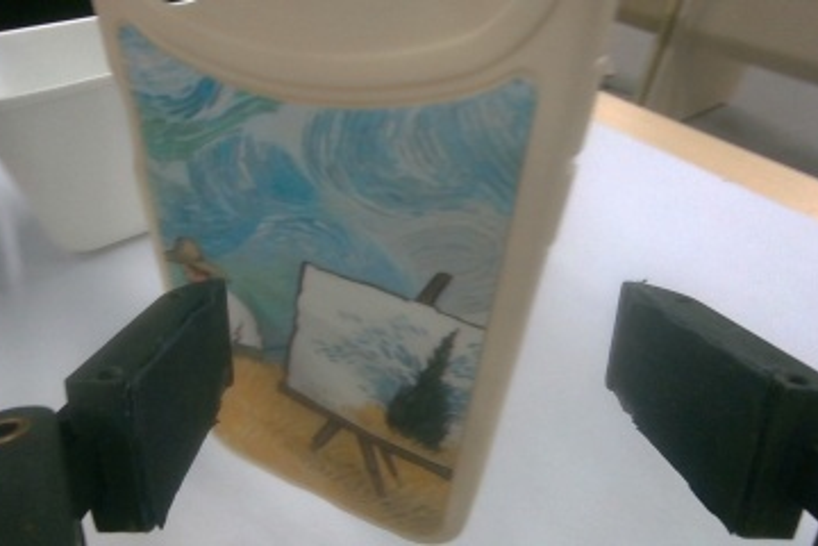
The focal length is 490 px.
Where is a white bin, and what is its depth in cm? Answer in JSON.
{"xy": [82, 176], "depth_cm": 24.4}
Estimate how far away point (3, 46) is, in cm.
27.6
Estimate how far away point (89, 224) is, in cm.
26.2
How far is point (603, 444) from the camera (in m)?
0.193
